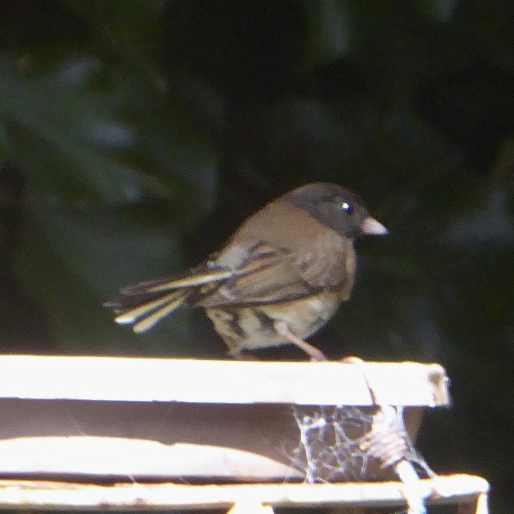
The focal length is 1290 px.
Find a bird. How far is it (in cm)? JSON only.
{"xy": [266, 274], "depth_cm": 66.4}
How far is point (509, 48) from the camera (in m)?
0.727
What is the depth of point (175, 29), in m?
0.799
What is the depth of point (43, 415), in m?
0.485
